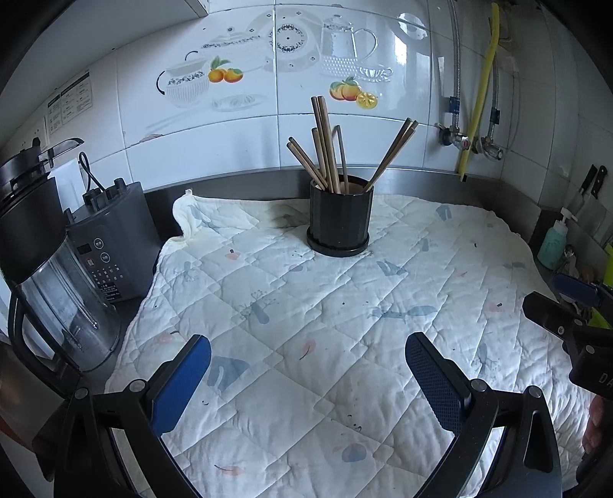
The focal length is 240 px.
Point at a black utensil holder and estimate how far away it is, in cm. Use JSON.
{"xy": [337, 232], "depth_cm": 36.8}
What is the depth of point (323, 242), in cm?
38.9
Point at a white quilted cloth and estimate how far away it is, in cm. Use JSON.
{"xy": [309, 402], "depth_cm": 20.4}
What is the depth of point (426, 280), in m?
0.34
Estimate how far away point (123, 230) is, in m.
0.26
